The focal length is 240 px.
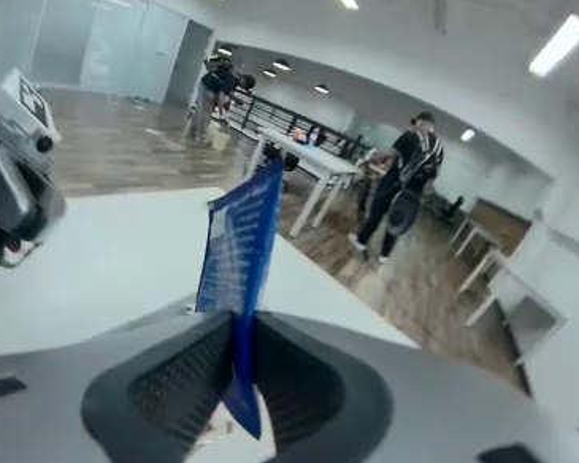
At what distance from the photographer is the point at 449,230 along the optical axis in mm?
5654

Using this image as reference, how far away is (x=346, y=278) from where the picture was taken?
2.057 metres

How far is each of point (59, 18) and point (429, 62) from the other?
255.15 inches

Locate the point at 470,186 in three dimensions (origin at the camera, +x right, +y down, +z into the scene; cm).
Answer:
(429.7, -91.4, 508.6)

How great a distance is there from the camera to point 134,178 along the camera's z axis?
1832mm

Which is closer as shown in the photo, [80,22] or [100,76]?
[80,22]

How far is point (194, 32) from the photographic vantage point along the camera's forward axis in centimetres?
416.8

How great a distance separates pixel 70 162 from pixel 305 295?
7.567 ft

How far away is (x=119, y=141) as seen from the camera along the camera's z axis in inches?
87.85

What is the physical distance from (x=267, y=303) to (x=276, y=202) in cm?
30.3

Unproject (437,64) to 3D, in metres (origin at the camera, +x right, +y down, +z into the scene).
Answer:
(2.484, -2.533, 3.071)

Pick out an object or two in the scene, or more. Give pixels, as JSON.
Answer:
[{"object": "blue packet", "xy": [245, 235]}]

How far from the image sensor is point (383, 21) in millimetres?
3119

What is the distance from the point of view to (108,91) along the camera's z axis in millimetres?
3534

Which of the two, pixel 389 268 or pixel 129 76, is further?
pixel 129 76

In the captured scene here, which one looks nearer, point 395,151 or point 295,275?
point 295,275

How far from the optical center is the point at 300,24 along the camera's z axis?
3.729 metres

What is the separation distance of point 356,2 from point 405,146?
222.2 centimetres
